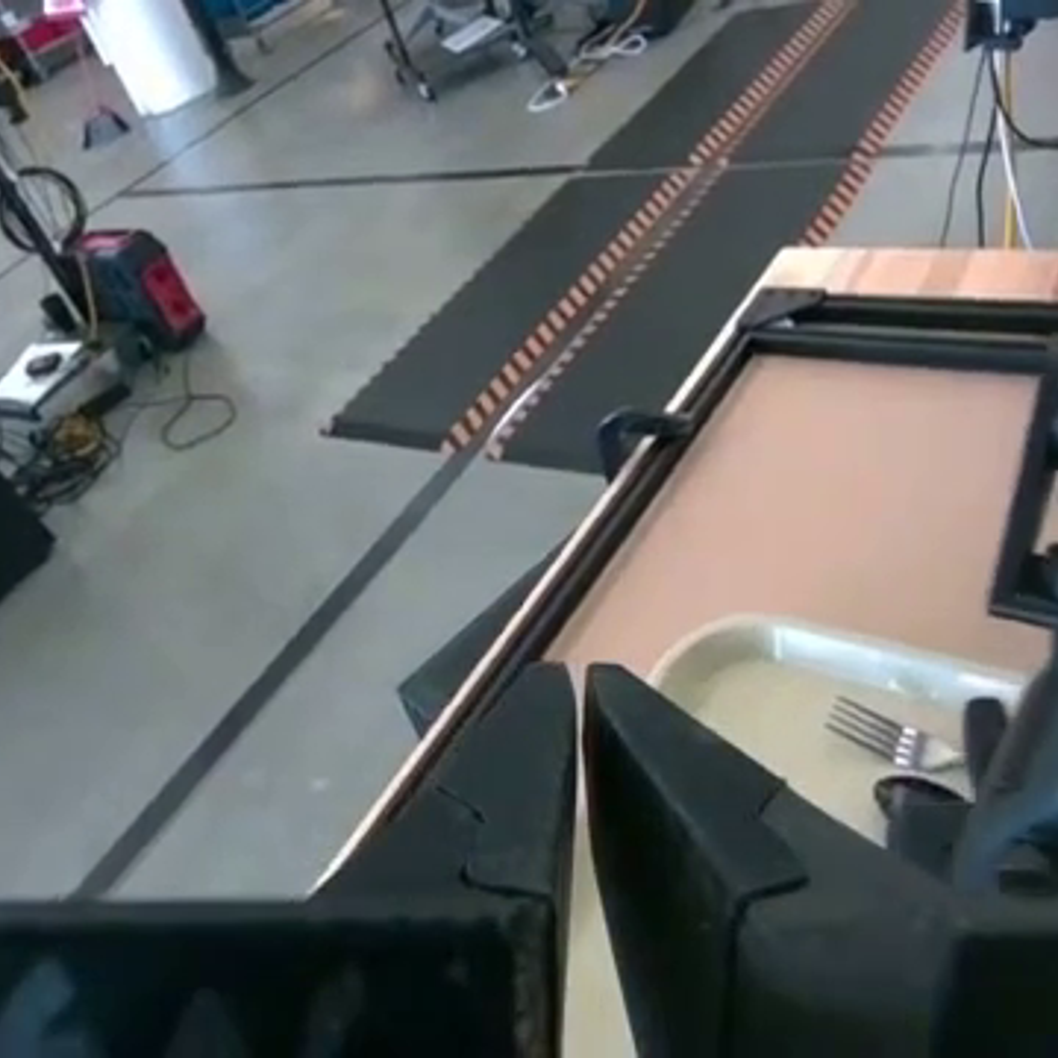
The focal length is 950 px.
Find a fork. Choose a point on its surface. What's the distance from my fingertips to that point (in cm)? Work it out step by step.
Where the fingertips would meet: at (579, 707), depth ≈ 11.0 cm
Fork: at (877, 733), depth ≈ 54.5 cm
Ahead = object depth − fingertip depth = 54.5 − 11.0 = 43.5 cm
Right of the fingertips ≈ 21.2 cm
Down from the fingertips ≈ 9.2 cm
Straight-line distance = √(ahead² + right² + down²) = √(43.5² + 21.2² + 9.2²) = 49.3 cm
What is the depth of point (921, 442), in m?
0.72
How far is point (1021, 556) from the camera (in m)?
0.24
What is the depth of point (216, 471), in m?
3.13
